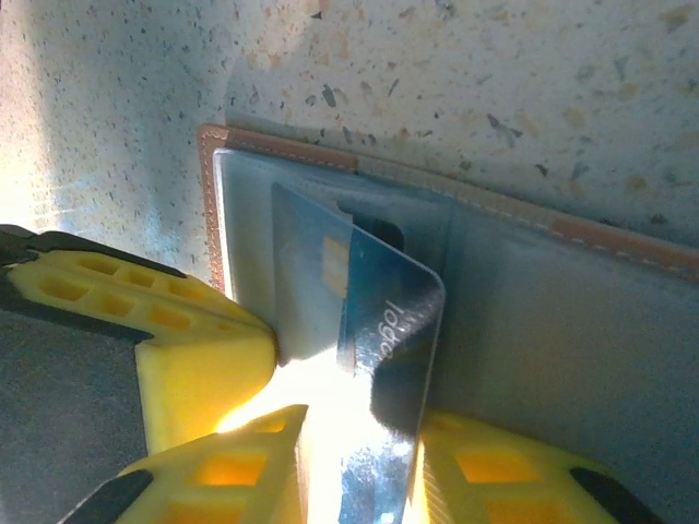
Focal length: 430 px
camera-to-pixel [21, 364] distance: 8.3 centimetres.
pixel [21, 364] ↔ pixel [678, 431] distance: 11.5 centimetres.
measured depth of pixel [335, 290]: 9.4 centimetres.
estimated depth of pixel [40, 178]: 28.1 centimetres.
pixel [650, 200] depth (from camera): 6.0 centimetres.
